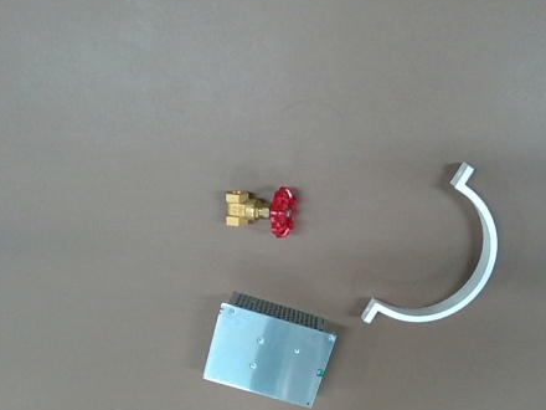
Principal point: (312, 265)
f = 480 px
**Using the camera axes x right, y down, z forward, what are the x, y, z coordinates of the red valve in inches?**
-1.1, -2.5, 19.0

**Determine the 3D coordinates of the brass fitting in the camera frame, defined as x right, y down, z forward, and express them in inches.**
-2.7, -2.3, 19.6

